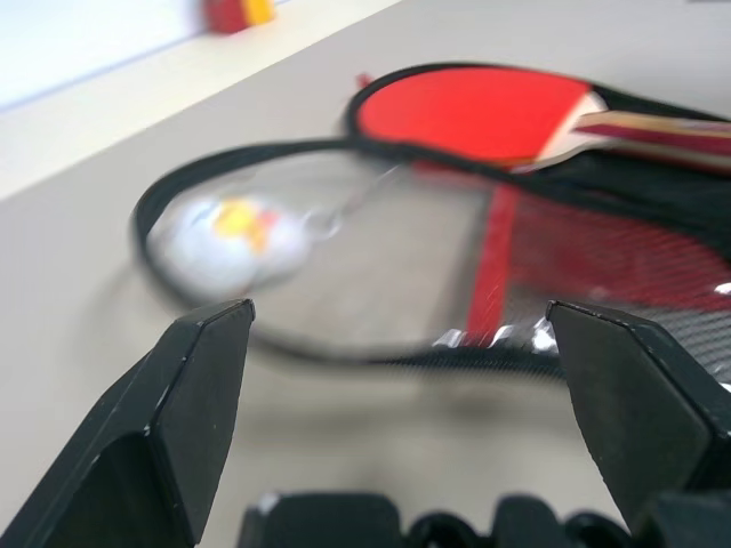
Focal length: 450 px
The spot at (581, 110) or the spot at (158, 510): which one is farther away from the camera? Use a full sentence.

In terms of distance to the camera, between the spot at (581, 110) and the spot at (158, 510) the larger belongs to the spot at (581, 110).

What depth would a depth sensor at the camera report for the spot at (615, 378) (mm)? Use a full sentence.

The spot at (615, 378) appears at a camera distance of 78 mm.

Camera-to-spot at (256, 18) range (mm)? Use a full sentence.

From the viewpoint of this photo, the spot at (256, 18) is 685 mm away.

Which one is more in the foreground, the spot at (564, 308) or the spot at (177, 34)? Use a full sentence.

Comparing the spot at (564, 308) with the spot at (177, 34), the nearer to the camera is the spot at (564, 308).

camera to the spot at (629, 393) distance pls
(in mm) Use a full sentence.

The range from the camera to the spot at (629, 393) is 74 mm.

Distance of the spot at (158, 510) relative to the spot at (581, 110) (mm)? Use a full sentence.

From the spot at (581, 110) to the spot at (158, 510) it is 336 mm.

